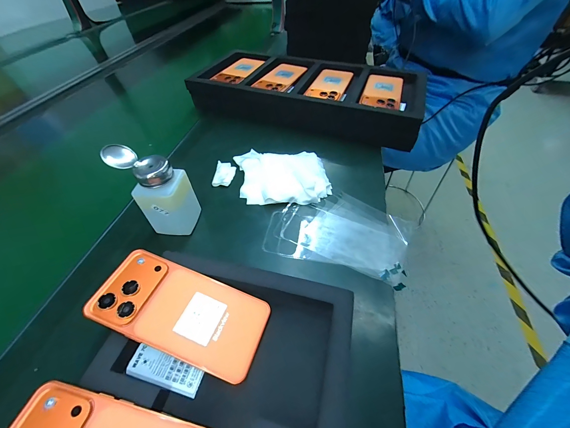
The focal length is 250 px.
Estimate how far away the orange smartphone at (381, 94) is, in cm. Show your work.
Opposite edges: (363, 90), (401, 95)
True span across the view: about 8.2 cm
Span in pixels = sqrt((401 - 363)^2 + (95 - 90)^2) = 38 px
Distance from the camera = focal length * true span / span in pixels = 250 * 8.2 / 38 = 53.9 cm
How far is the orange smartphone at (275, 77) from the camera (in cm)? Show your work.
Opposite edges: (251, 86), (307, 69)
True span across the view: about 13.7 cm
Span in pixels = sqrt((307 - 251)^2 + (86 - 69)^2) = 59 px
Distance from the camera = focal length * true span / span in pixels = 250 * 13.7 / 59 = 58.1 cm
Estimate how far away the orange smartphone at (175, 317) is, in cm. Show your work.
Opposite edges: (106, 279), (258, 346)
True span across the view: about 16.3 cm
Span in pixels = sqrt((258 - 106)^2 + (346 - 279)^2) = 166 px
Distance from the camera = focal length * true span / span in pixels = 250 * 16.3 / 166 = 24.5 cm
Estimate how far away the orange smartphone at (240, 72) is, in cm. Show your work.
Opposite edges: (210, 79), (264, 60)
True span across the view: about 13.9 cm
Span in pixels = sqrt((264 - 210)^2 + (79 - 60)^2) = 57 px
Distance from the camera = focal length * true span / span in pixels = 250 * 13.9 / 57 = 61.0 cm
